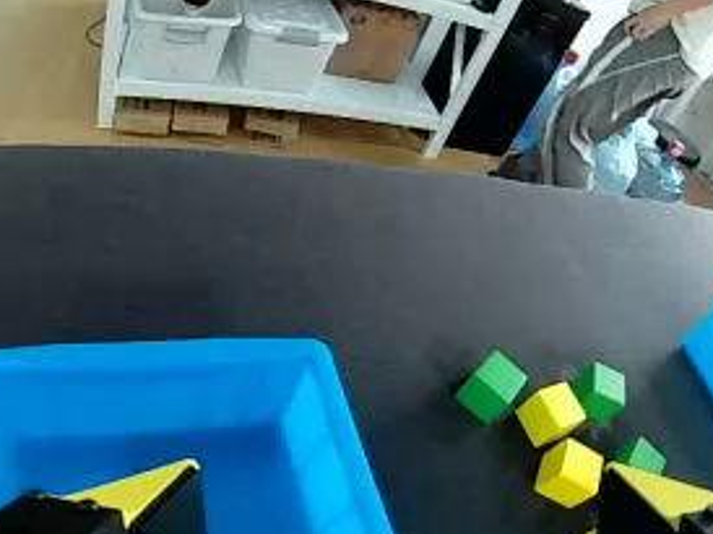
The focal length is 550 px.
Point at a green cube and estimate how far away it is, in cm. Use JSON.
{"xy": [493, 384], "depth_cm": 33.6}
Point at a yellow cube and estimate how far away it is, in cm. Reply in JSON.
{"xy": [568, 480], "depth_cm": 30.9}
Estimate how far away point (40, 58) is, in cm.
144.7
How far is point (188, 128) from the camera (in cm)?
147.4
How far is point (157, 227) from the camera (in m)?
0.345
